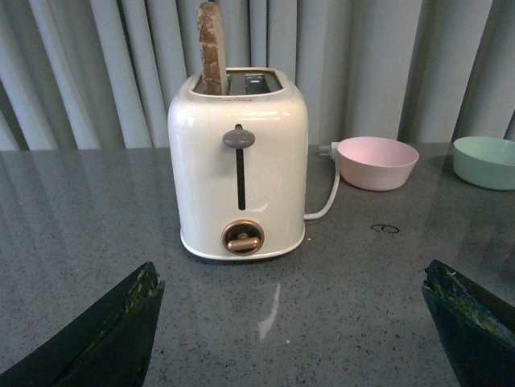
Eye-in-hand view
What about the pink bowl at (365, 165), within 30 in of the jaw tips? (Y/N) Y
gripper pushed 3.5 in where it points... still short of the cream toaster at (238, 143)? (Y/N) Y
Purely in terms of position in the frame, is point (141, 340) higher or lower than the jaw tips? lower
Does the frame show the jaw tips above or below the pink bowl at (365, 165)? below
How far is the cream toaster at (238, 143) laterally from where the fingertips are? 0.9 in left
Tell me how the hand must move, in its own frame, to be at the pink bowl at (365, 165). 5.5 in right; 4.3 in down; 12.6 in forward
